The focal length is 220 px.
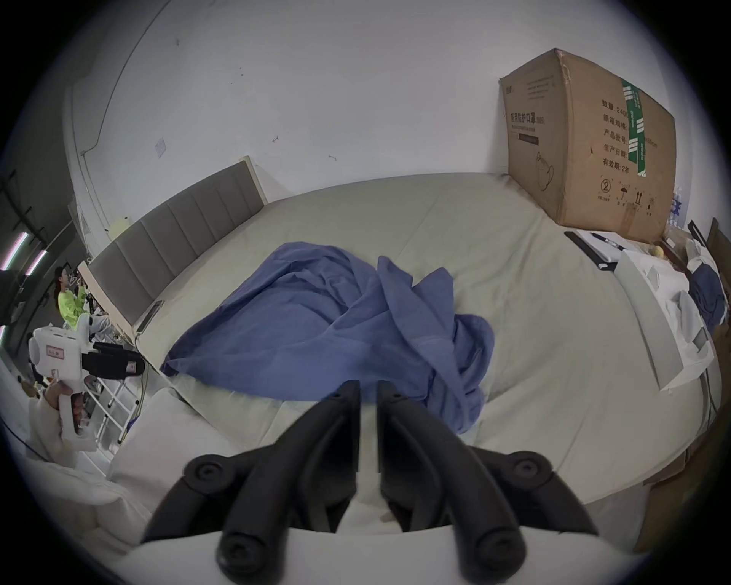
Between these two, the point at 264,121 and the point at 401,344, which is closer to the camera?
the point at 401,344

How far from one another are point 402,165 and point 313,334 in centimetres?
102.7

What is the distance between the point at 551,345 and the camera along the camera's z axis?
21.8 centimetres

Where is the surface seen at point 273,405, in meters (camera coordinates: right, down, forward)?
(-0.121, 0.148, 0.246)

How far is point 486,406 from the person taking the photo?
0.644 feet

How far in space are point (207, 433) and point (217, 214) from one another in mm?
1164

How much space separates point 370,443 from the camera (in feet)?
0.634

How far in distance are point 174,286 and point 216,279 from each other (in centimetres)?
36.6

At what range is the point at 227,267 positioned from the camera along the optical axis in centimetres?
63.8

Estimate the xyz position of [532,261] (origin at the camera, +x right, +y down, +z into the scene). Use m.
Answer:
(0.328, -0.063, 0.341)

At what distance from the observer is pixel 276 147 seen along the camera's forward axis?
3.500 feet

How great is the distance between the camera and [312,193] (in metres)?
1.129

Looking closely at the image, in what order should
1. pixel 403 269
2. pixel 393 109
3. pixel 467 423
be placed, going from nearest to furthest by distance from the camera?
pixel 467 423, pixel 403 269, pixel 393 109

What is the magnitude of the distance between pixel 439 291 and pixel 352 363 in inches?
6.26

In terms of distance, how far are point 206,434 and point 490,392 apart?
0.399 metres

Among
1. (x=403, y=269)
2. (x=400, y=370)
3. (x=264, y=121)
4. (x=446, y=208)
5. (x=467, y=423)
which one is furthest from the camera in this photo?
(x=264, y=121)

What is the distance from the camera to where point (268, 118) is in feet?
3.062

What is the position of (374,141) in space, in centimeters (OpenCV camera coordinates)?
(4.5, -77.9, 93.7)

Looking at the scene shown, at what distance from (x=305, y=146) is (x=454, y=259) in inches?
44.65

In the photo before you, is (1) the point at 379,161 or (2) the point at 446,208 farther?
(1) the point at 379,161

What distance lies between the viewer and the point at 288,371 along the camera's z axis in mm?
268

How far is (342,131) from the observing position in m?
0.936

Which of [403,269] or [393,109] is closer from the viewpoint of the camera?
[403,269]
